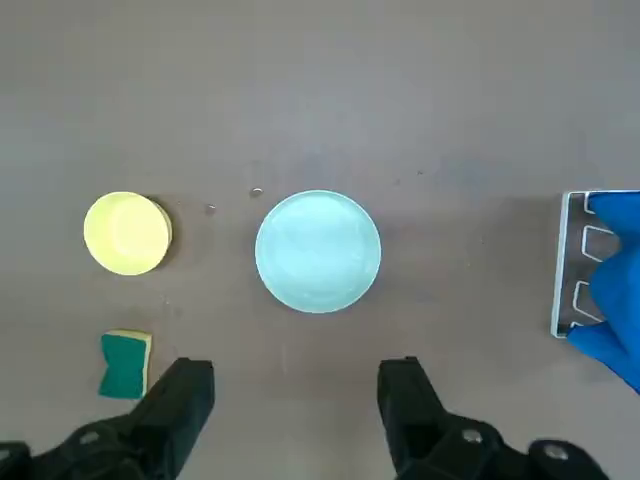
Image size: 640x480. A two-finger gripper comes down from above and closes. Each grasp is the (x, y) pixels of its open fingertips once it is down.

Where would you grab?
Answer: [[139, 238], [152, 275]]

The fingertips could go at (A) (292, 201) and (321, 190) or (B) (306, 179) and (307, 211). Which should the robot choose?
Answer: B

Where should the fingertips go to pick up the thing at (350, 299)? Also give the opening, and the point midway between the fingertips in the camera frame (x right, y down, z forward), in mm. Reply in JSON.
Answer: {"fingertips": [[302, 318], [311, 285]], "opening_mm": 55, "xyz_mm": [-25, 89, 596]}

